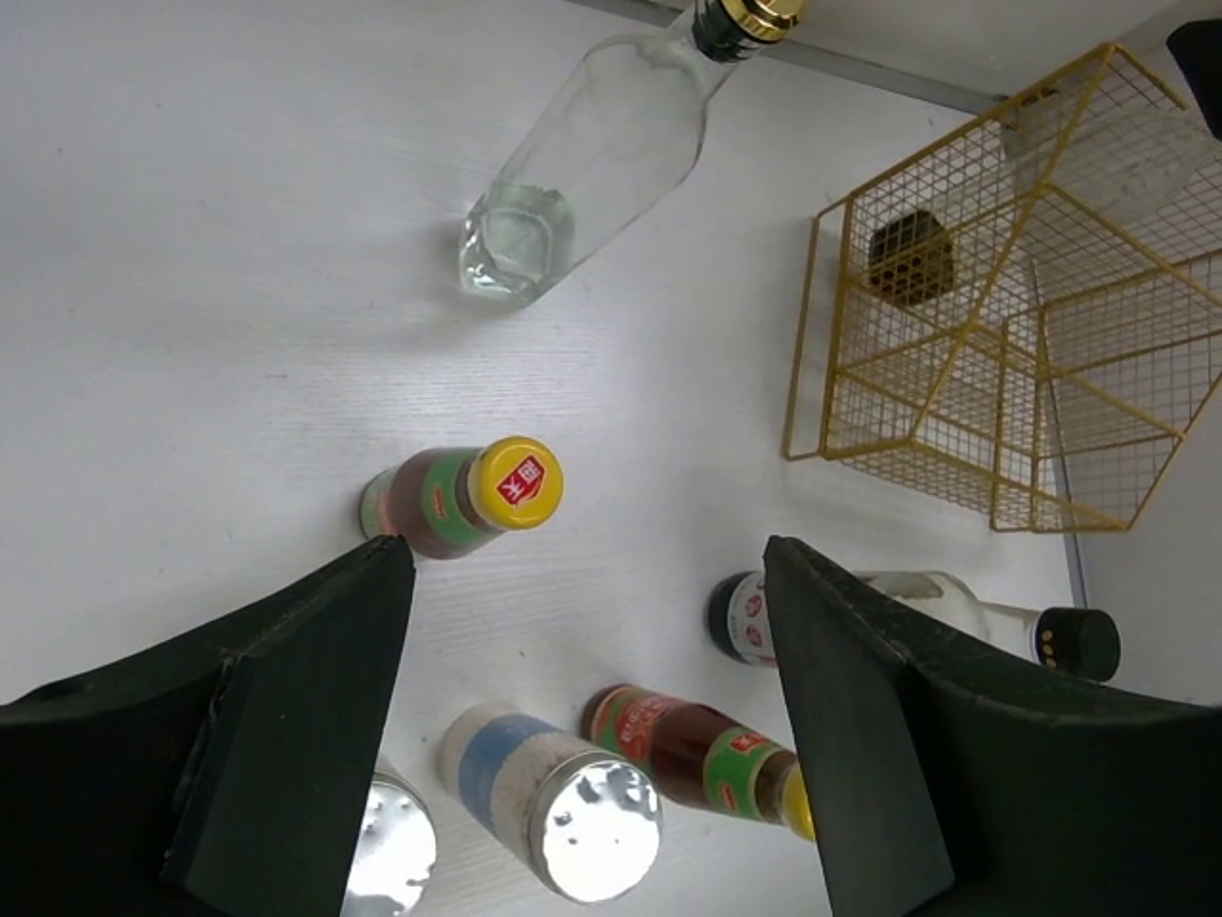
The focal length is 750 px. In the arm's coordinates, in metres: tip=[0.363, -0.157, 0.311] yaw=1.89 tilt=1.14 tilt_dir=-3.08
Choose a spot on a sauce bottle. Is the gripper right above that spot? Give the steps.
Sauce bottle: pixel (707, 763)
Spot straight below the gripper: (346, 587)
Gap right in the image ~ 0.152 m
Gap up in the image ~ -0.086 m
Image right, in the arm's axes = (cos(yaw), sin(yaw)) = (cos(1.89), sin(1.89)) = (-0.314, 0.949)
Image up, in the arm's axes = (-sin(yaw), cos(yaw)) = (-0.949, -0.314)
Move = gap right * image right + gap up * image up = 0.152 * (-0.314, 0.949) + (-0.086) * (-0.949, -0.314) = (0.034, 0.171) m
Target = tip + move = (0.363, -0.157) + (0.034, 0.171) = (0.397, 0.014) m
Length of the move = sqrt(0.034**2 + 0.171**2) = 0.174 m
Lined up (within 0.02 m)? 0.174 >= 0.02, so no
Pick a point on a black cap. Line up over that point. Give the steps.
Black cap: pixel (1075, 639)
Spot straight below the gripper: (346, 587)
Gap right in the image ~ 0.259 m
Gap up in the image ~ -0.028 m
Image right, in the arm's axes = (cos(yaw), sin(yaw)) = (cos(1.89), sin(1.89)) = (-0.314, 0.949)
Image up, in the arm's axes = (-sin(yaw), cos(yaw)) = (-0.949, -0.314)
Move = gap right * image right + gap up * image up = 0.259 * (-0.314, 0.949) + (-0.028) * (-0.949, -0.314) = (-0.055, 0.255) m
Target = tip + move = (0.363, -0.157) + (-0.055, 0.255) = (0.308, 0.098) m
Length of the move = sqrt((-0.055)**2 + 0.255**2) = 0.261 m
Lined up before the move (within 0.02 m)? 0.261 >= 0.02, so no
